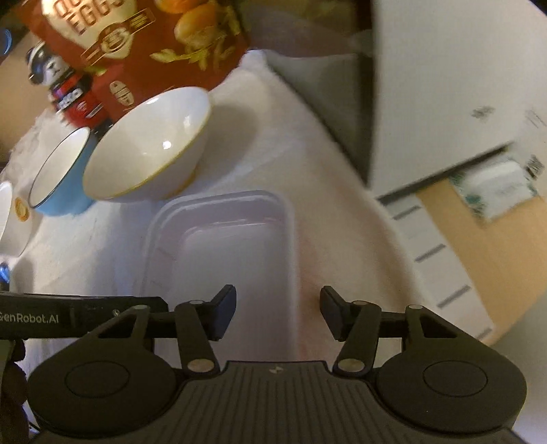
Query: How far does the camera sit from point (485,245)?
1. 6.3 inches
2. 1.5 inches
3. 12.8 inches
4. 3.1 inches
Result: 1. 6.3 inches
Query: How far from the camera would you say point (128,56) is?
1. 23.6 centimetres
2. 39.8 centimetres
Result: 1. 23.6 centimetres
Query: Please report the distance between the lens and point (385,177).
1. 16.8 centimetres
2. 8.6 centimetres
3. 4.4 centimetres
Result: 1. 16.8 centimetres
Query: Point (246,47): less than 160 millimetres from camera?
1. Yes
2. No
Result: 2. No
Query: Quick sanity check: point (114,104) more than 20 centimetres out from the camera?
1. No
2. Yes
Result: 2. Yes
